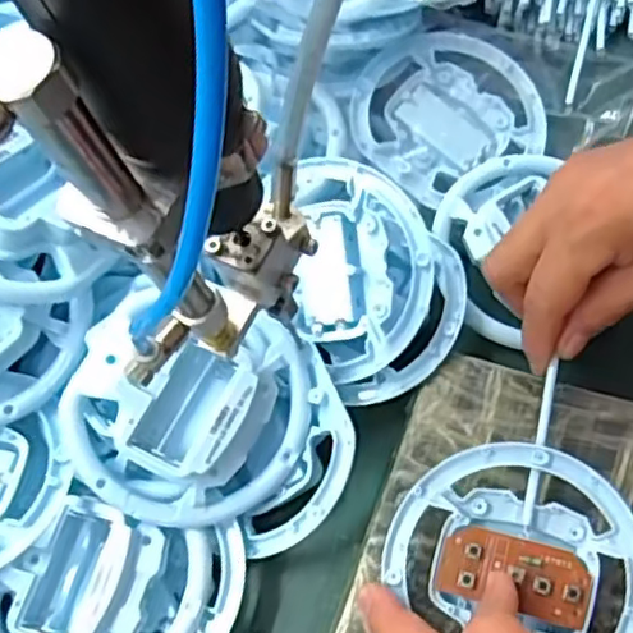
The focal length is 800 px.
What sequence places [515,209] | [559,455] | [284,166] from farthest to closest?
[515,209] > [559,455] > [284,166]

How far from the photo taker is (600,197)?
29.9cm

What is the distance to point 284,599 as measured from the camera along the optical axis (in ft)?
1.204

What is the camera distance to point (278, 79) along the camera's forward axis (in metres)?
0.419

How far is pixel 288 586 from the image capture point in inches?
14.54

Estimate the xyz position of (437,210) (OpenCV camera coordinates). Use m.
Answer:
(0.064, -0.055, 0.413)

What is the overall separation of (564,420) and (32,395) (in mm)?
236

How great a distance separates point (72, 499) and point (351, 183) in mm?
190

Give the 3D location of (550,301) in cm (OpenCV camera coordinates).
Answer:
(9.6, -0.6, 31.8)

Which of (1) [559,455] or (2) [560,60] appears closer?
(1) [559,455]

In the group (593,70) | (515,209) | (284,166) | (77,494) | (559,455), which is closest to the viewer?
(284,166)

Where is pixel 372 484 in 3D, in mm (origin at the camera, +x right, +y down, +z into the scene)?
(28, 81, 380)

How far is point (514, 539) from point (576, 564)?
0.026 meters

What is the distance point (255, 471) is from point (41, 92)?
0.246 meters

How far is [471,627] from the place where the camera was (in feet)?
0.906

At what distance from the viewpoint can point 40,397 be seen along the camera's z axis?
14.15 inches

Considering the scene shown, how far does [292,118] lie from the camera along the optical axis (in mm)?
268

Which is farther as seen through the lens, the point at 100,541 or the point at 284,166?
the point at 100,541

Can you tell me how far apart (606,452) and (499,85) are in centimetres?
21.4

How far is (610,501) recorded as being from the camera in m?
0.316

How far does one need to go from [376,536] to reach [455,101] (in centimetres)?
24.4

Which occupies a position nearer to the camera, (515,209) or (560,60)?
(515,209)

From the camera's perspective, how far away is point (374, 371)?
37.6 cm
